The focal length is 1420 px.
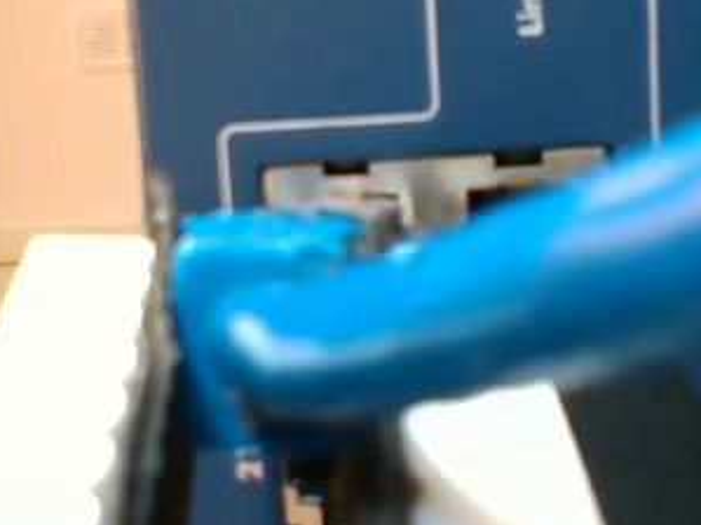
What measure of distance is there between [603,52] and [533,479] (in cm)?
3.7

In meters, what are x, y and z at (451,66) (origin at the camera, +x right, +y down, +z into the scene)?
(0.007, -0.014, 0.104)

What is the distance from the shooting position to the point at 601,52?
0.10m

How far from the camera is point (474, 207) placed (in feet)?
0.35

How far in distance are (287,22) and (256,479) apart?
0.04 m

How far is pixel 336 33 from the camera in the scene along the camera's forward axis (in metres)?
0.10

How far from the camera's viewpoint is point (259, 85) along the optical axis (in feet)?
0.35

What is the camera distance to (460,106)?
0.10 meters

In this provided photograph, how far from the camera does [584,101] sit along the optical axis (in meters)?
0.10

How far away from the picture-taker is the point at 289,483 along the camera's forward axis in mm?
116

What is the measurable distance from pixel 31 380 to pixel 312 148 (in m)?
0.03

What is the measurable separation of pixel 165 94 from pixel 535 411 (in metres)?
0.04

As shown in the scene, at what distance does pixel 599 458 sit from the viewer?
0.08 m

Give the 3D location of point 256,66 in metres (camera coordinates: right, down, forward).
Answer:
(-0.007, -0.014, 0.106)

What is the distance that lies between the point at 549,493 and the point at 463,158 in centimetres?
3.4

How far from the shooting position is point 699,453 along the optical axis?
0.271 feet

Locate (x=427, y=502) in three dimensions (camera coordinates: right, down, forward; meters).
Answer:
(0.004, 0.013, 0.077)
